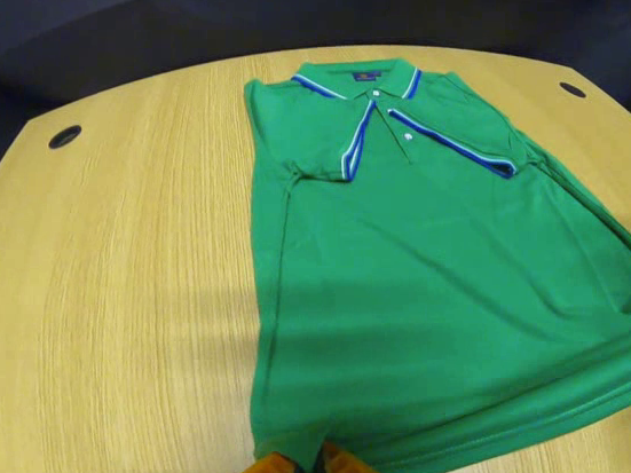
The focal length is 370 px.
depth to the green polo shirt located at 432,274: 26 centimeters
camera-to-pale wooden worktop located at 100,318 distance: 25 centimeters
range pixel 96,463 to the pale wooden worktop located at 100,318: 13 centimeters
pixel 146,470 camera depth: 17 centimeters
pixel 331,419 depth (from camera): 19 centimeters
